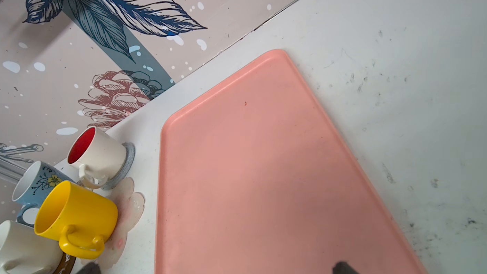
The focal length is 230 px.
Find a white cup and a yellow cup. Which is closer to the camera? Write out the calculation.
White cup: at (96, 154), depth ≈ 44.6 cm
Yellow cup: at (76, 219), depth ≈ 34.9 cm
Depths: 34.9 < 44.6
Closer to the camera: yellow cup
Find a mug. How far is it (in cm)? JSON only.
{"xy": [16, 255], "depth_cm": 37.1}
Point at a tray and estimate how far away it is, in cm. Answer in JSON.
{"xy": [271, 208], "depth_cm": 26.9}
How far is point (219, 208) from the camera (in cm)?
30.9
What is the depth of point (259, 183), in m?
0.294
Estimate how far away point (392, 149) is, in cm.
23.3
